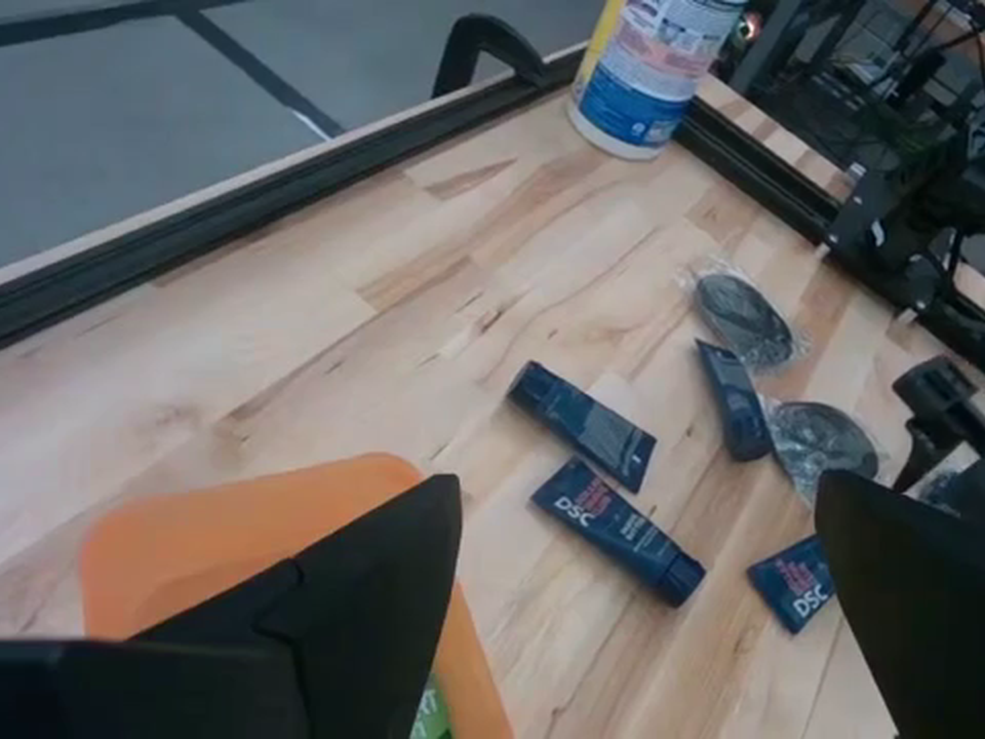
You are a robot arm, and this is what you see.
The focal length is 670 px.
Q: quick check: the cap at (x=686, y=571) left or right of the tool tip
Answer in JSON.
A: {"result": "right"}
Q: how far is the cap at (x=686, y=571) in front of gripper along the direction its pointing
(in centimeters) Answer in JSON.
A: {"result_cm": 21.5}
